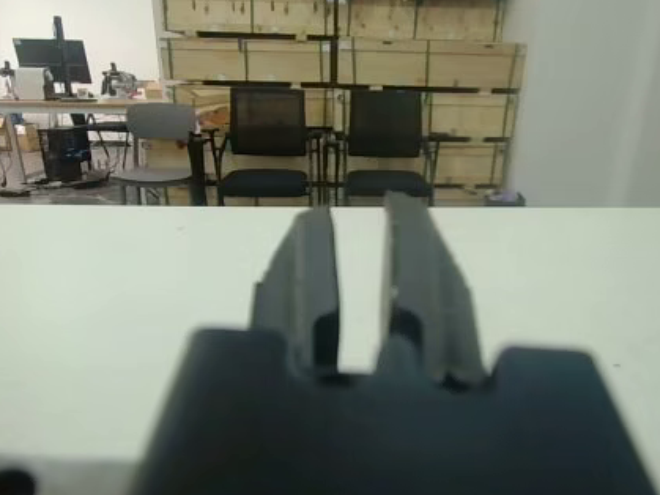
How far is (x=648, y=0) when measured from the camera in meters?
2.330

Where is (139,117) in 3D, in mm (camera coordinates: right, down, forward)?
(-1027, -703, 2599)

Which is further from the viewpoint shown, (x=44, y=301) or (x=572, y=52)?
(x=572, y=52)

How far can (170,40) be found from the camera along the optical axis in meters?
2.877

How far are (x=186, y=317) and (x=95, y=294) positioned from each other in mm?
103

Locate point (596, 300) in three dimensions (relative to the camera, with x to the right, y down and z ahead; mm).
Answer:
(235, 47, 395)

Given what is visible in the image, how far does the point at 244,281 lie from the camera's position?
441 millimetres

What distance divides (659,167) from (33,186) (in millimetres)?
4046

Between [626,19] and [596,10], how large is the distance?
17.1 centimetres

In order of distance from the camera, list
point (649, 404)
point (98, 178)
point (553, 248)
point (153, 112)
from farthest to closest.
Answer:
point (98, 178), point (153, 112), point (553, 248), point (649, 404)

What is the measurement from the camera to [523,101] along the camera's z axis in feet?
9.330

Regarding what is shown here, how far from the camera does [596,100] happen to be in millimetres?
2583

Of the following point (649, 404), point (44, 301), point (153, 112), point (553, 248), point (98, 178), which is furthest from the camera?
point (98, 178)

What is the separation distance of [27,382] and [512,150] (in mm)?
3069

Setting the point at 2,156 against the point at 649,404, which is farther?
the point at 2,156

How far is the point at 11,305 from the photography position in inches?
15.73

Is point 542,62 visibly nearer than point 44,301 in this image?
No

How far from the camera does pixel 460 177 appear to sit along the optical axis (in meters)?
2.997

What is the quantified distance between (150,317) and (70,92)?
359.1cm

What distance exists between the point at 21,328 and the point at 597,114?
116.84 inches

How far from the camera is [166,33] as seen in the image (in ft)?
9.463

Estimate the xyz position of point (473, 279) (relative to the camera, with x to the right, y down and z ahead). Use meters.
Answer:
(0.138, 0.031, 0.439)

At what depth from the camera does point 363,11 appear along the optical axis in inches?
112.92
